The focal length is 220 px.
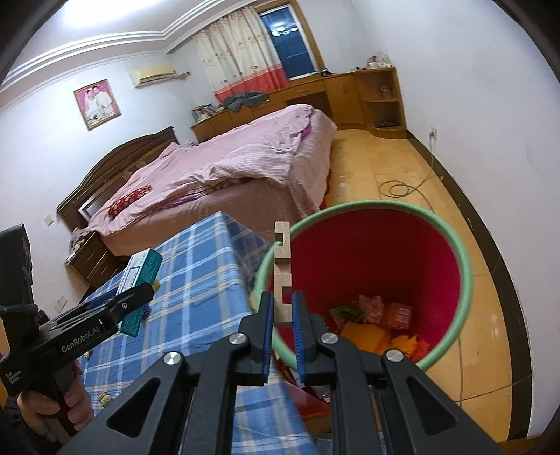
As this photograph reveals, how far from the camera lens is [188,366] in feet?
0.210

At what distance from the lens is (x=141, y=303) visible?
0.497ft

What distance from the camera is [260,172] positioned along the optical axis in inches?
30.47

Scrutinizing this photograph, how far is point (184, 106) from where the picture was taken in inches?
115.08

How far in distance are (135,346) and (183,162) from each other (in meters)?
1.894

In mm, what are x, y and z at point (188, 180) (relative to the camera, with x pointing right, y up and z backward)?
(-469, 319, -989)

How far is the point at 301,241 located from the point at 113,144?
2.849 m

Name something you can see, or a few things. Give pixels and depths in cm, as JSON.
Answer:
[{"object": "red bin", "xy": [371, 266], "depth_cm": 35.4}, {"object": "notched wooden strip", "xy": [282, 273], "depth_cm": 13.4}]

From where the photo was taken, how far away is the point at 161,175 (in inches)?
69.27

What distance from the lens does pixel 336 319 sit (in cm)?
42.2

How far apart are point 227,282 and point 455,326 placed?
0.943 ft

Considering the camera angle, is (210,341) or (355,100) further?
(355,100)

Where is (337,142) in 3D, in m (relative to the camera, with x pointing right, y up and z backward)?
(0.659, 1.159, -2.227)

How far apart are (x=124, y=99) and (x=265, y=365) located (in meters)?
3.399

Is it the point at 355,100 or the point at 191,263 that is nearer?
the point at 191,263

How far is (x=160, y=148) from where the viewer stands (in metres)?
2.435

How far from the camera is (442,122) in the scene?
873 millimetres

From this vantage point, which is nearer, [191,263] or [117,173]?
[191,263]
